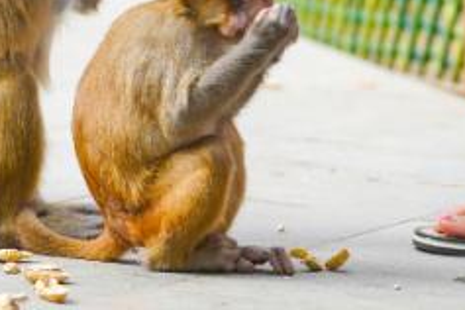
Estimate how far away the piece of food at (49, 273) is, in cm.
381.9
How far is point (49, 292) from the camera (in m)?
3.654
